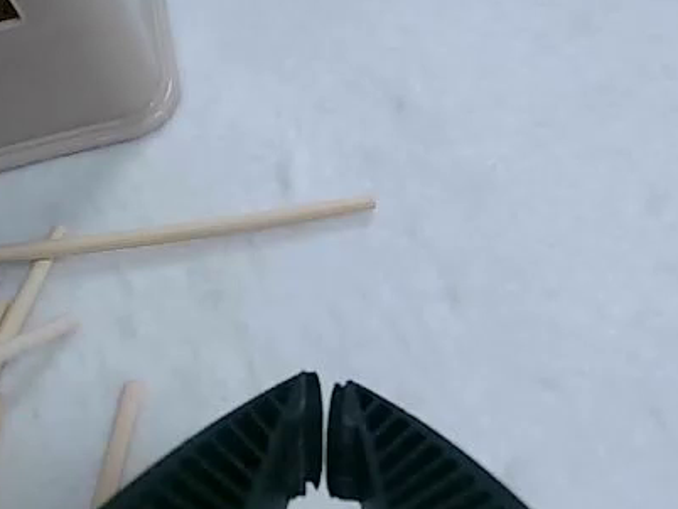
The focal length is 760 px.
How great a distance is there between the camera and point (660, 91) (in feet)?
0.79

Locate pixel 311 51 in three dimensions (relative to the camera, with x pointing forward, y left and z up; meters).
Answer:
(0.268, 0.009, 0.070)

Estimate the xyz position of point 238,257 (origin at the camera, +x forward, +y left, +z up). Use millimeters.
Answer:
(237, 31, -1)

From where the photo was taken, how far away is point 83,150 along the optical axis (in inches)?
10.29

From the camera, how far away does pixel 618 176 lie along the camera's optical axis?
230 millimetres

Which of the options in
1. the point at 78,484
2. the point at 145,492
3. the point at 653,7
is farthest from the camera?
the point at 653,7

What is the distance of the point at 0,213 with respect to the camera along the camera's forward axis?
0.26 meters

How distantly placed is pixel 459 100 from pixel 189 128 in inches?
3.55

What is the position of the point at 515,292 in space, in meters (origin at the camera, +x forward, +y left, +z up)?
(0.219, -0.051, -0.011)

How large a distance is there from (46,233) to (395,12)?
0.456 feet

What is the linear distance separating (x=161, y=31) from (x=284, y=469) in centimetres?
19.1

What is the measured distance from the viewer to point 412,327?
219mm

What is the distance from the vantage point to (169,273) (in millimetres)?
238

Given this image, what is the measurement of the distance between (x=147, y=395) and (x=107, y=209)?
2.59 inches

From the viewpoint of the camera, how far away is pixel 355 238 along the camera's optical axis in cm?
23.4

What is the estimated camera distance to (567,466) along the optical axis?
0.20 m

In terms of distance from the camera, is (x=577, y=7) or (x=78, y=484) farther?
(x=577, y=7)

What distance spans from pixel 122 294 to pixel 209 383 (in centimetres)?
4.2

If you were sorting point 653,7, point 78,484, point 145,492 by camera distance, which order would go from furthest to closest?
point 653,7, point 78,484, point 145,492

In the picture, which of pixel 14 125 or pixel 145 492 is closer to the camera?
pixel 145 492

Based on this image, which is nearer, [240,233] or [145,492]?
[145,492]

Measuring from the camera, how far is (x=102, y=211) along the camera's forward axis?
252 mm

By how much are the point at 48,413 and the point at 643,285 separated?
0.18m
